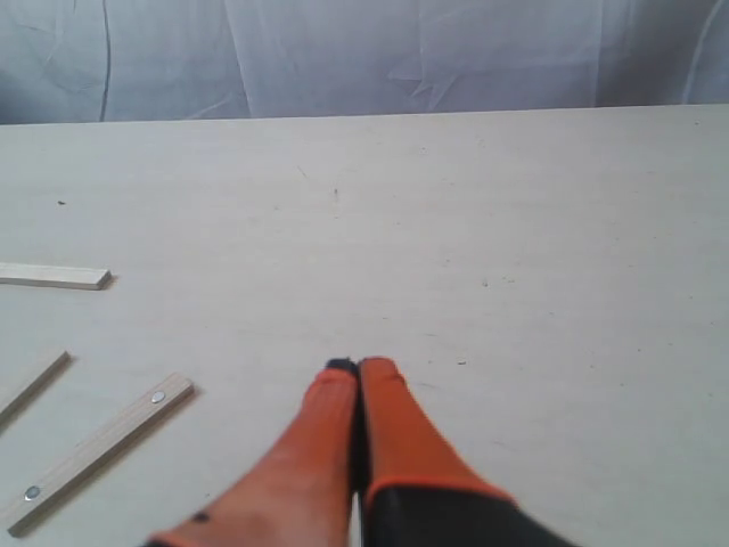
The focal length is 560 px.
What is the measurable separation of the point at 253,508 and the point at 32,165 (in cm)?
67.1

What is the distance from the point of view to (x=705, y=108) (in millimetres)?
630

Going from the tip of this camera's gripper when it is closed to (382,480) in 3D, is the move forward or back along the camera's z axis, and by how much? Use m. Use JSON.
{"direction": "back", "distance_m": 0.046}

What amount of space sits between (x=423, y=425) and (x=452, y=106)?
736 millimetres

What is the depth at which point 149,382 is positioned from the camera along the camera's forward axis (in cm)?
35.5

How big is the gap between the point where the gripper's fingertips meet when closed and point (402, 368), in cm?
23.3

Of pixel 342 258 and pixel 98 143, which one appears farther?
pixel 98 143

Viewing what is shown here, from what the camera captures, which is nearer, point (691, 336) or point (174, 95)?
point (691, 336)

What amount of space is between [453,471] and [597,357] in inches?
11.89

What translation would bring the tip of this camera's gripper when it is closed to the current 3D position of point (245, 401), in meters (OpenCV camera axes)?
(-0.069, 0.058, 0.216)

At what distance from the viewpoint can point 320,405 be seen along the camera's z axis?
0.094 meters

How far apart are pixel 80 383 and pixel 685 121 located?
2.034ft

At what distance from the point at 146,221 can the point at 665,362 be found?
1.395ft

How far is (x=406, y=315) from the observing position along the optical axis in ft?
1.272

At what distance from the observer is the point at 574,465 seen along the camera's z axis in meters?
0.289

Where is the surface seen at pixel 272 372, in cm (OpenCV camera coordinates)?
(-5.6, 7.6, 35.4)

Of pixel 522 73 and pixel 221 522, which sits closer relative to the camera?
pixel 221 522

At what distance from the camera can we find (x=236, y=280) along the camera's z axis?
431mm

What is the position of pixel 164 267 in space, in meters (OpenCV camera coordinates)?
(-0.159, 0.013, 0.452)

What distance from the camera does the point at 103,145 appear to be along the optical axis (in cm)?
65.8

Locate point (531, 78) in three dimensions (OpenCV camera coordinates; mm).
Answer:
(222, -227, 742)

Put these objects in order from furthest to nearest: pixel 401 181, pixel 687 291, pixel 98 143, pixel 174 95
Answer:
pixel 174 95 → pixel 98 143 → pixel 401 181 → pixel 687 291

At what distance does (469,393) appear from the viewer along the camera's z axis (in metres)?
0.329

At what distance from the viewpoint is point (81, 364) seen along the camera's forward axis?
37.1 centimetres

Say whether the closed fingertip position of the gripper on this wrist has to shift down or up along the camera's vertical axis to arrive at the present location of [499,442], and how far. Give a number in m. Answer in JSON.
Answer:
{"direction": "down", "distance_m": 0.071}

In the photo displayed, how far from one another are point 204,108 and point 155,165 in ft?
0.874

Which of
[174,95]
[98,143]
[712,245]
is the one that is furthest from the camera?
[174,95]
